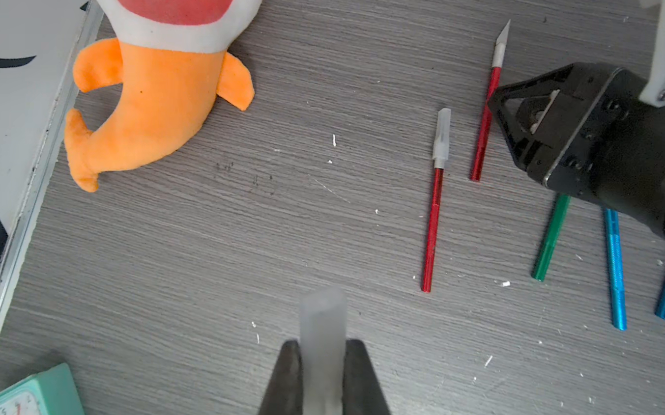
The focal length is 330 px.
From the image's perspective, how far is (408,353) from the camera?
0.901ft

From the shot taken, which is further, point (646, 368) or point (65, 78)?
point (65, 78)

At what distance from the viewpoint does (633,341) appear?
0.273 metres

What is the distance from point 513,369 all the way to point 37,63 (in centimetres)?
50.3

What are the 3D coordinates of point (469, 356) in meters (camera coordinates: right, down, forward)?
(0.106, 0.107, 0.274)

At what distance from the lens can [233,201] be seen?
0.282m

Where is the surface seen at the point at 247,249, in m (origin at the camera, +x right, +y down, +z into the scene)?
(-0.072, 0.032, 0.280)

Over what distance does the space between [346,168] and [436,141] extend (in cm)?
7.6

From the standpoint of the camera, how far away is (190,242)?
281mm

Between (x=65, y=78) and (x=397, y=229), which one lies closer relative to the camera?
(x=397, y=229)

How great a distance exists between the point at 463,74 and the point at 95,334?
0.377 meters

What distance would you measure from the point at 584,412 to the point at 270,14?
397mm

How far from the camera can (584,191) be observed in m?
0.188

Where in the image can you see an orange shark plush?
[163, 30]

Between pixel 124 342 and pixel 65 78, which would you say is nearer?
pixel 124 342

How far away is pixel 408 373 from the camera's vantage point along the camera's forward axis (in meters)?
0.274

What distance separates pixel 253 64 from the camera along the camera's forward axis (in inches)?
11.31

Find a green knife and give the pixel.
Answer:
[550, 245]

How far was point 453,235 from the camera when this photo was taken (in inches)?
10.97

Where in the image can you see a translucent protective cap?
(324, 316)
